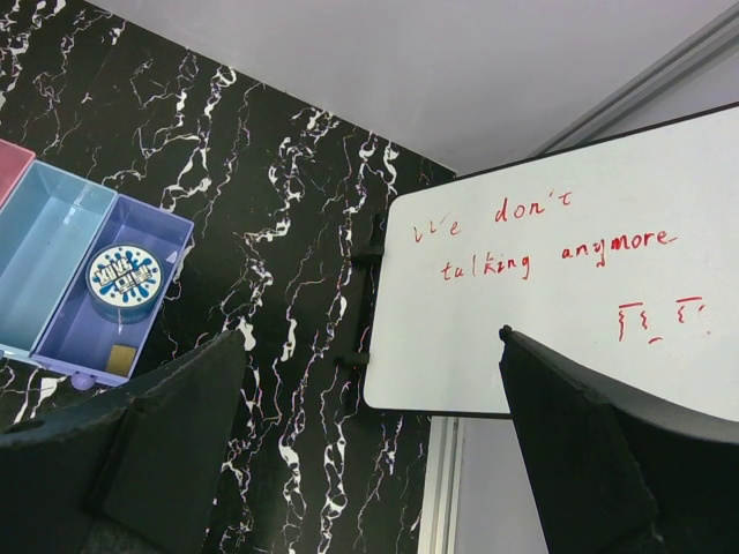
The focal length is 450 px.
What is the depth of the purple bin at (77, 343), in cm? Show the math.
Actual size ≈ 17.8 cm
Opposite edges: (72, 382), (162, 211)
Size in the image = √((162 - 72)² + (382 - 211)²) = 193 px
Depth = focal length × actual size / size in the image = 450 × 17.8 / 193 = 41.5 cm
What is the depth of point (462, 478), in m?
0.604
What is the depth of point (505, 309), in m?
0.471
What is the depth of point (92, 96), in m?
0.522
